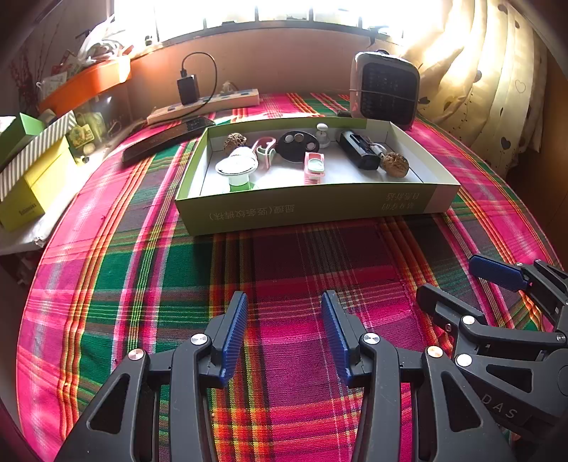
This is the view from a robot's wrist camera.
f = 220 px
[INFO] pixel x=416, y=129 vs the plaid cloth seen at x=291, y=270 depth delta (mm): 197
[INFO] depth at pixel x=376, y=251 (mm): 151
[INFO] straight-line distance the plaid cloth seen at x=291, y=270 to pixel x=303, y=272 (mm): 8
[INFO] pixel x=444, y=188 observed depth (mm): 149
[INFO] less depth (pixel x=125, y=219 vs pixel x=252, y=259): pixel x=252, y=259
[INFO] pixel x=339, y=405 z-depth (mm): 88
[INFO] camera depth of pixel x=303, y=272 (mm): 142
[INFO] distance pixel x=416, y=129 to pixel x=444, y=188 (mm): 291
